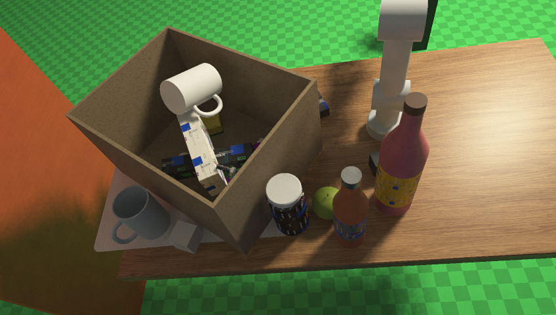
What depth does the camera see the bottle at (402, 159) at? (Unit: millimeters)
It's roughly 556 millimetres from the lens.
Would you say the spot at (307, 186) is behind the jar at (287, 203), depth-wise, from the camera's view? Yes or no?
yes
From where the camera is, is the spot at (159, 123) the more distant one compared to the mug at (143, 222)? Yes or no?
yes
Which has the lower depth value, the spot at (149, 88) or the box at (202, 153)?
It looks like the box at (202, 153) is nearer.
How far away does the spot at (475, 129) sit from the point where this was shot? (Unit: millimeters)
The depth is 796 millimetres.
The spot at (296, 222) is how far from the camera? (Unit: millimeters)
The camera is 669 millimetres from the spot at (296, 222).
